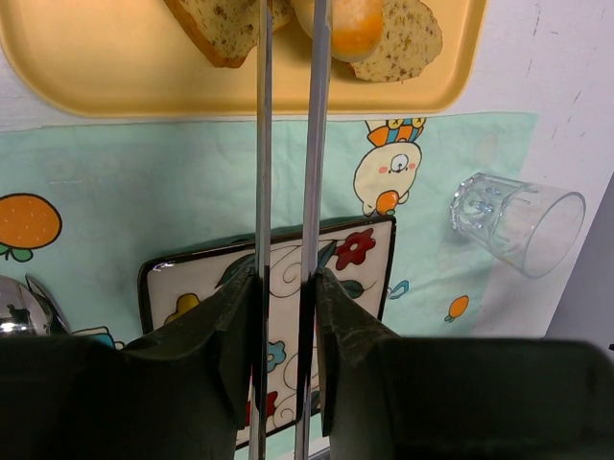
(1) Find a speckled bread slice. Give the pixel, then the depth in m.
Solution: (x=224, y=23), 0.188 meters
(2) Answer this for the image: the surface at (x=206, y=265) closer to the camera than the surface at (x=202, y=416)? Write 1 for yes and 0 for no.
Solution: 0
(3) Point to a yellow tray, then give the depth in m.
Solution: (x=115, y=77), 0.195 meters
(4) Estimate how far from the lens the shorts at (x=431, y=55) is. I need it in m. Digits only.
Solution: Shorts not visible.
